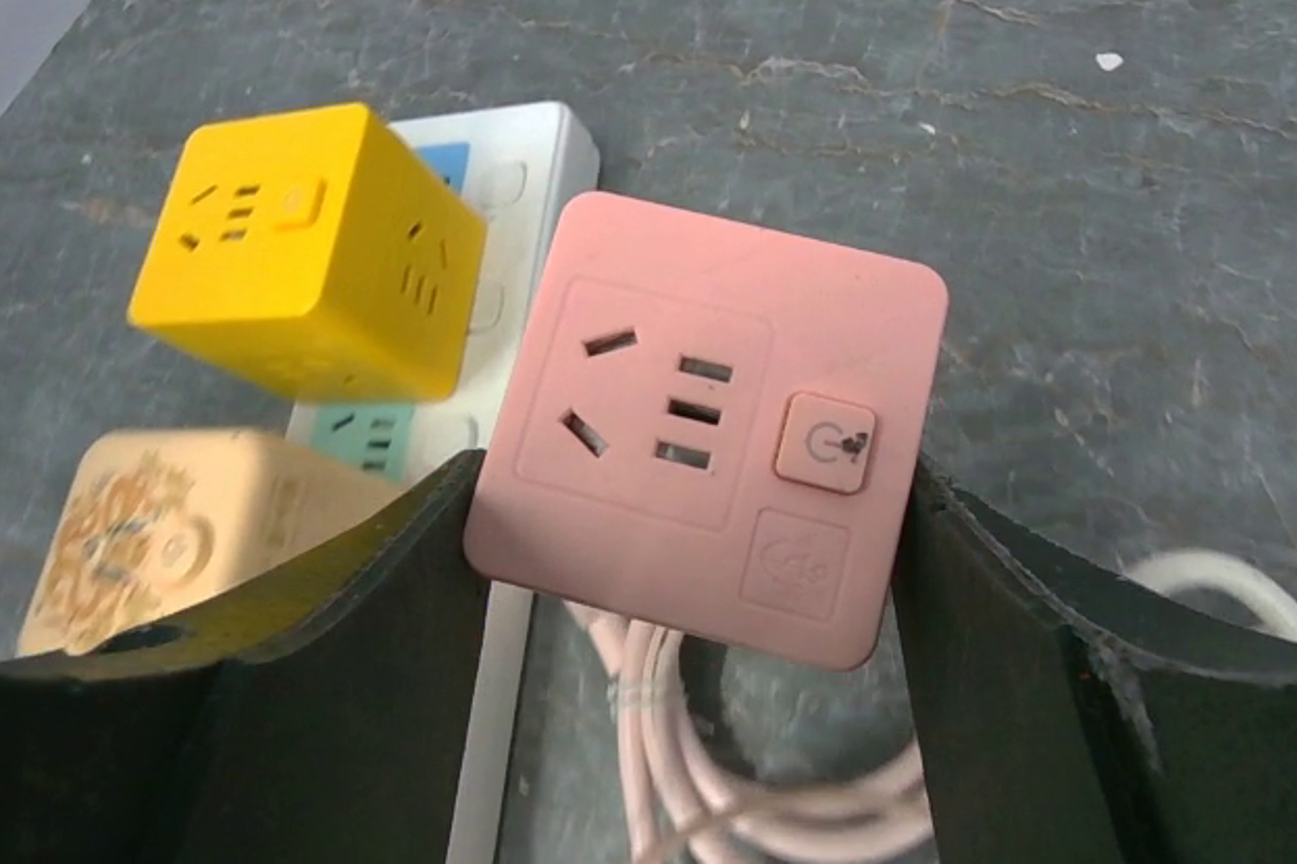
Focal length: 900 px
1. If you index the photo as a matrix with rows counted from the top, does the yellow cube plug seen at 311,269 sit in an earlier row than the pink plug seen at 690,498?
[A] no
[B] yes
B
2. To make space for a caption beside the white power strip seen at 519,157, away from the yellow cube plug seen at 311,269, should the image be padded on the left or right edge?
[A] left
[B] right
B
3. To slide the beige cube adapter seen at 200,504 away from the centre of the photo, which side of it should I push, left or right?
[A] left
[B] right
B
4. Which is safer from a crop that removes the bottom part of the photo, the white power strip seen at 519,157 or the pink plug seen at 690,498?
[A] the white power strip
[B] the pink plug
A
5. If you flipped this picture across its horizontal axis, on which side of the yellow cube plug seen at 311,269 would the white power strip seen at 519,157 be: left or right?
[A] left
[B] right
B
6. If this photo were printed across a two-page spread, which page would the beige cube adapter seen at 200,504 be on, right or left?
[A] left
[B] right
A
